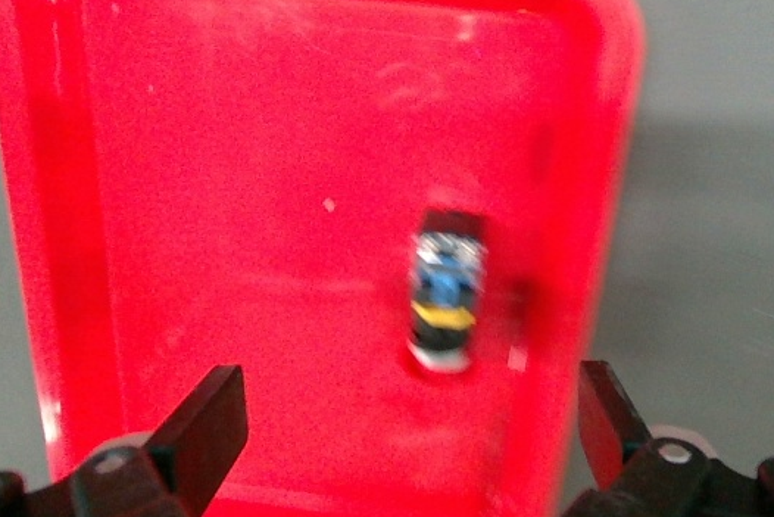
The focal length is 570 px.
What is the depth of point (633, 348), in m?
0.287
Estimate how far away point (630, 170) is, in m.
0.260
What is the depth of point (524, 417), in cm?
29.0
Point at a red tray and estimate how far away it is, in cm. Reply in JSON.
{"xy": [270, 193], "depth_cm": 27.4}
